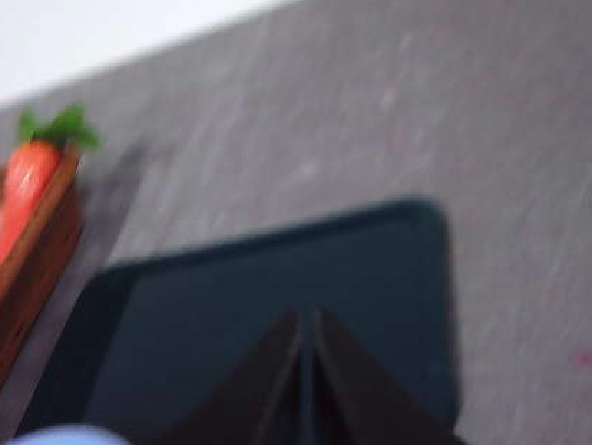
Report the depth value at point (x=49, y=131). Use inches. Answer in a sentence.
In camera coordinates, point (x=49, y=131) has a depth of 21 in.
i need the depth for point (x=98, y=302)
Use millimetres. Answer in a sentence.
Along the camera's viewing axis, point (x=98, y=302) is 470 mm out.
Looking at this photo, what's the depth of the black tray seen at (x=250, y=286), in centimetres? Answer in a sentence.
From the viewpoint of this photo, the black tray seen at (x=250, y=286) is 41 cm away.
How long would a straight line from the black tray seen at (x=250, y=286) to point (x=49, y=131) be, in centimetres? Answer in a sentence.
The vector from the black tray seen at (x=250, y=286) to point (x=49, y=131) has a length of 23 cm.
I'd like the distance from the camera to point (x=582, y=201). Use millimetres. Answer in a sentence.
Looking through the camera, point (x=582, y=201) is about 348 mm away.
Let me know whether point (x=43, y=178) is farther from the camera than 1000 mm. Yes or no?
no
